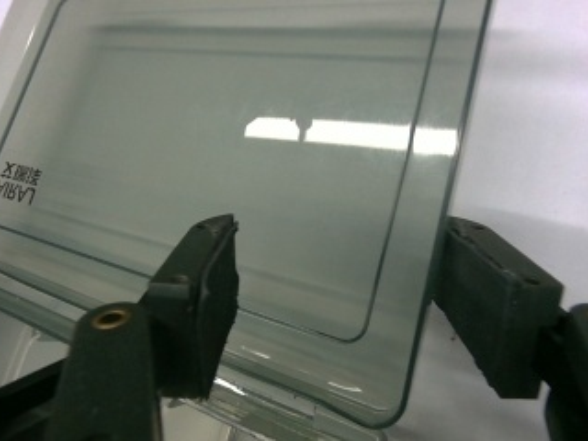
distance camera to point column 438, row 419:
4.3 inches.
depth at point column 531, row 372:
2.7 inches.
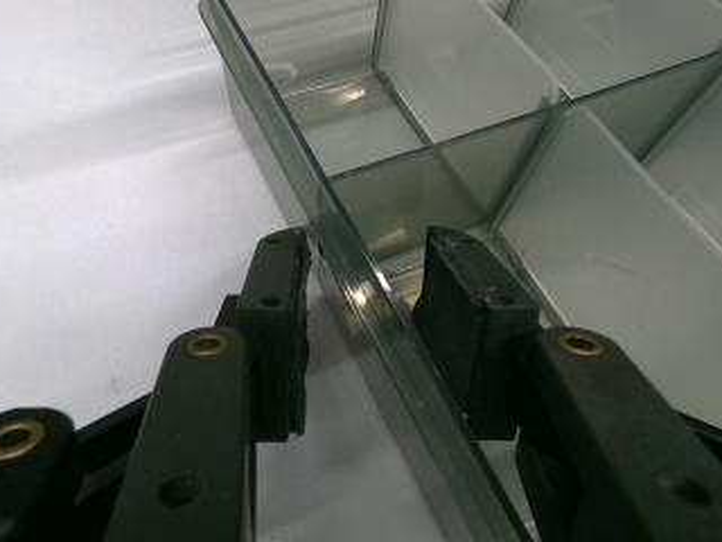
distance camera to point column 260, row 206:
4.9 inches.
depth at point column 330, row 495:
3.7 inches.
